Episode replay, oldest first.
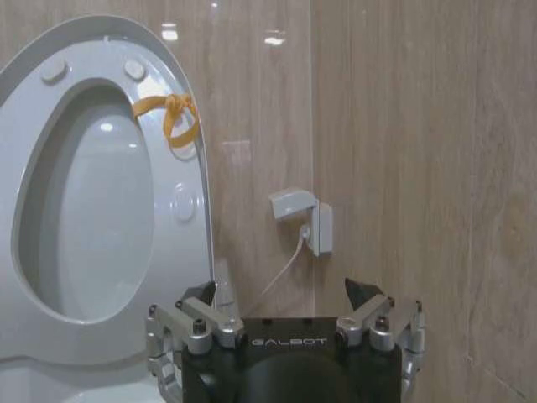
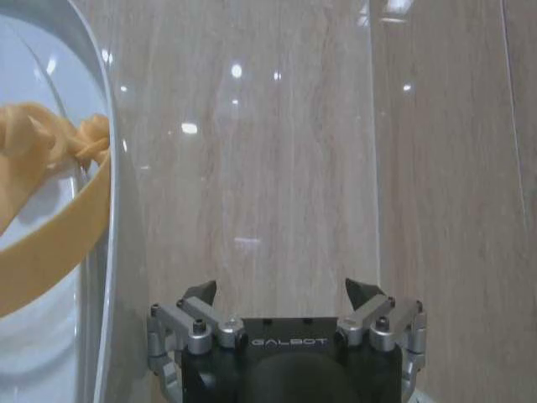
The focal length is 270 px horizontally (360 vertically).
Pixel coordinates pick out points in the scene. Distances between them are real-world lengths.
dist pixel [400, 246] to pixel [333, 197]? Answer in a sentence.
It comes to 14.1 cm.
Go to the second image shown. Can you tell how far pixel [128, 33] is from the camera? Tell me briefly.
52.7 cm.
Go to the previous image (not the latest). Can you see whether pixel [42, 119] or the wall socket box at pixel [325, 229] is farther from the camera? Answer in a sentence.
That would be the wall socket box at pixel [325, 229].
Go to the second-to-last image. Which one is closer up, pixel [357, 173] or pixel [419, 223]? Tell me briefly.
pixel [419, 223]
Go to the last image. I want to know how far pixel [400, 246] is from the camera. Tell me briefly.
Looks like 49.6 cm.
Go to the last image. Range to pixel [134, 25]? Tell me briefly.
Looks like 53.3 cm.
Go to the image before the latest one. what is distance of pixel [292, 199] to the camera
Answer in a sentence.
I'd say 67.1 cm.
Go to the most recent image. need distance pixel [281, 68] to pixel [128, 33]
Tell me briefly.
31.0 cm or so.
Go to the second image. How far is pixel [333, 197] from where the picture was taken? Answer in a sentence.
I'd estimate 54.5 cm.
